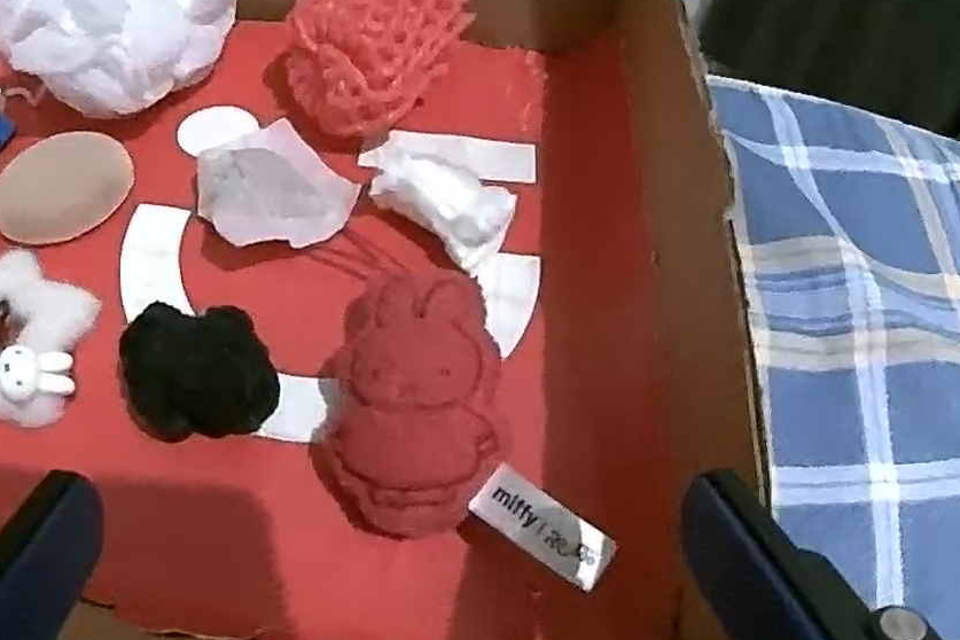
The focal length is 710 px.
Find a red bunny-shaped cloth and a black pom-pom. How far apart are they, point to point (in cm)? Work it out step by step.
Red bunny-shaped cloth: at (416, 398), depth ≈ 16.3 cm
Black pom-pom: at (198, 369), depth ≈ 16.9 cm
Gap in the image plane ≈ 5.4 cm
Depth gap = 16.9 - 16.3 = 0.6 cm
Straight-line distance = √(gap in the image plane² + depth gap²) = √(5.4² + 0.6²) = 5.4 cm
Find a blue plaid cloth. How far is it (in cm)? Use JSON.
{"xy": [950, 306], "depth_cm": 21.2}
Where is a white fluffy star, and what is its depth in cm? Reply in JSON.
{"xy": [9, 341], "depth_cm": 18.8}
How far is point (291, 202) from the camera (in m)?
0.220
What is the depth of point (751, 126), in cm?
27.2
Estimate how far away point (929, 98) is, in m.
0.540
